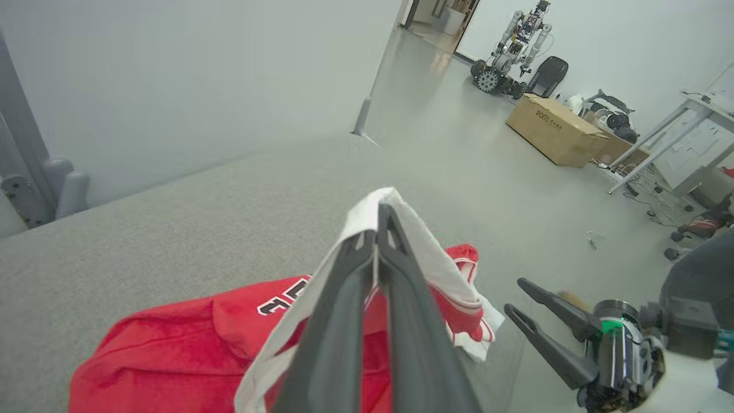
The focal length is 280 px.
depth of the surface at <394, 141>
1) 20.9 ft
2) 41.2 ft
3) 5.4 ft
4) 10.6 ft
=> 3)
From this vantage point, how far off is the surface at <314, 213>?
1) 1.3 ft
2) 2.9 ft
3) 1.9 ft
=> 1)
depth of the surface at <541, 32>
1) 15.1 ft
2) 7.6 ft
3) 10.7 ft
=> 3)
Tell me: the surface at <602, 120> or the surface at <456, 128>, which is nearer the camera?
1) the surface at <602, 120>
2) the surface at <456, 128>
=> 2)
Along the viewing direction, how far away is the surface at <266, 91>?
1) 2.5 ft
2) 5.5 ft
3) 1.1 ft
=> 1)
